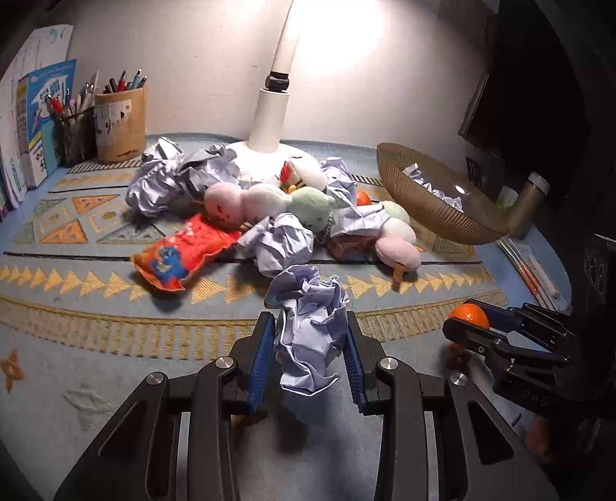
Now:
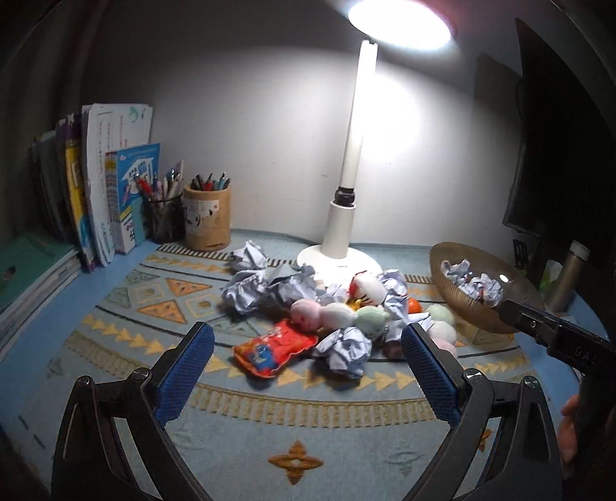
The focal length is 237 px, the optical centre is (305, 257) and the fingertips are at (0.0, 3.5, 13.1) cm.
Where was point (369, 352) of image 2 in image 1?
[311, 247]
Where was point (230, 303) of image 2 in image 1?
[134, 205]
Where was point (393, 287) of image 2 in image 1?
[335, 176]
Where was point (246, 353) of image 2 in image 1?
[147, 261]
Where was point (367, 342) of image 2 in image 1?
[307, 232]
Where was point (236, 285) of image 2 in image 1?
[140, 180]
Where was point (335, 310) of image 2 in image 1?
[261, 191]
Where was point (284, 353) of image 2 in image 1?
[196, 256]
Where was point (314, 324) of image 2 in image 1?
[235, 214]
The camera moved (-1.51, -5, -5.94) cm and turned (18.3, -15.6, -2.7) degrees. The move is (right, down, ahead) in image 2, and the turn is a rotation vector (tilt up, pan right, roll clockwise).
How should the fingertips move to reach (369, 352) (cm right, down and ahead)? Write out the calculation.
Match in image 1: (311, 247)
Lens distortion: too large to triangulate
Depth ≈ 23.4 cm
Right of the camera ≈ 6.9 cm
Down from the camera ≈ 10.2 cm
Offset = (right, down, depth) − fingertips = (6.9, 10.2, 23.4) − (0.0, 3.5, 13.1) = (6.9, 6.7, 10.3) cm
Would closing now pinch that exact spot? no
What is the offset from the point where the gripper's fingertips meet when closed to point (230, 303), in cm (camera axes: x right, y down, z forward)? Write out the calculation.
Match in image 1: (134, 205)
Lens distortion: too large to triangulate
Depth ≈ 29.9 cm
Right of the camera ≈ -9.9 cm
Down from the camera ≈ 6.2 cm
Offset = (right, down, depth) − fingertips = (-9.9, 6.2, 29.9) − (0.0, 3.5, 13.1) = (-9.9, 2.7, 16.8) cm
Would closing now pinch that exact spot? no
